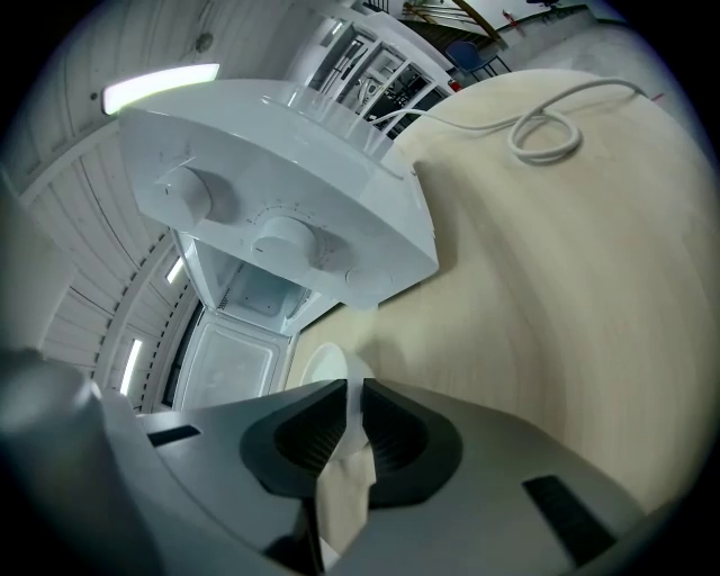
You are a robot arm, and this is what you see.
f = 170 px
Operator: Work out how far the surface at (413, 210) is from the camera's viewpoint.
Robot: 12.3 centimeters or so.
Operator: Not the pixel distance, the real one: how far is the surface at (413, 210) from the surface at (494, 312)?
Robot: I get 9.3 centimeters.
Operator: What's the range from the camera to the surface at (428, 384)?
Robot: Around 10.6 centimeters.
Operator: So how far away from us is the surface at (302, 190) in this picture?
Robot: Roughly 7.5 centimeters.
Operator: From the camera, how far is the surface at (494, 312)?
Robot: 8.6 centimeters.
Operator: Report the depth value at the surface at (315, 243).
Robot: It's 9.8 centimeters away.
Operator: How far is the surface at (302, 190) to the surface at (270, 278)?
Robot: I'd say 46.4 centimeters.
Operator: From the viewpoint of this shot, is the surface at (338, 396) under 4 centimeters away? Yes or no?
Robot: no
